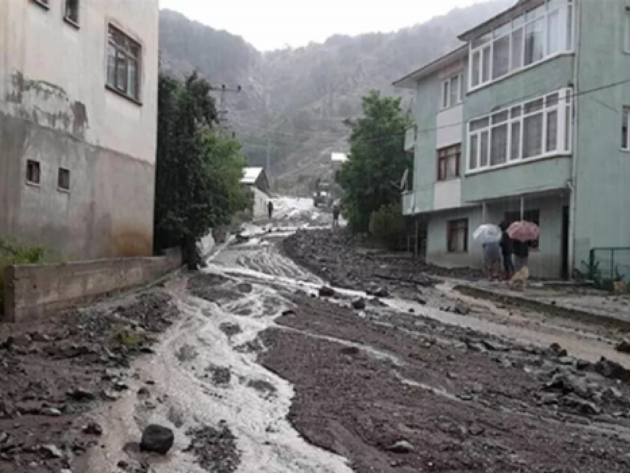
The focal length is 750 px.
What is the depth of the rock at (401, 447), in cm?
594.1
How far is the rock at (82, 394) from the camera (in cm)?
707.0
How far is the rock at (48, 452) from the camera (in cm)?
539.8
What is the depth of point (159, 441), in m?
5.805
